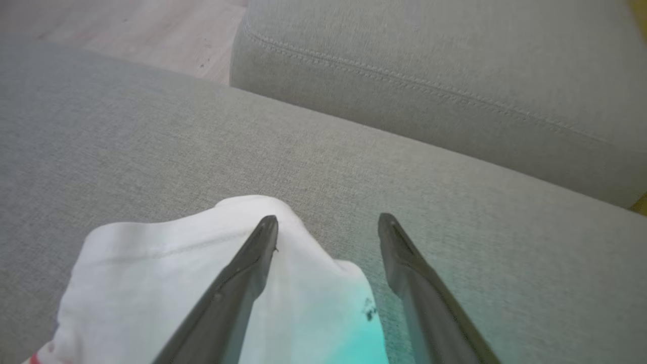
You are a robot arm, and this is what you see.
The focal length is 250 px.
**Question:** How far off is pixel (276, 153) from whoever took this picture?
**Answer:** 162 mm

**Question:** How far off is pixel (339, 27) from whoever took this picture?
**Answer:** 272 mm

**Question:** How far off is pixel (495, 329) from whoever took this picture?
**Answer:** 116 mm

**Question:** How far off is pixel (602, 266) from whoever took this picture?
**Answer:** 139 mm

**Question:** How far off is pixel (571, 214) from whoever took this picture?
**Answer:** 160 mm

**Question:** How far off is pixel (299, 26) from whoever took this picture?
**Answer:** 278 mm

**Question:** What's the distance from my viewpoint to pixel (217, 310)?
**Answer:** 64 mm

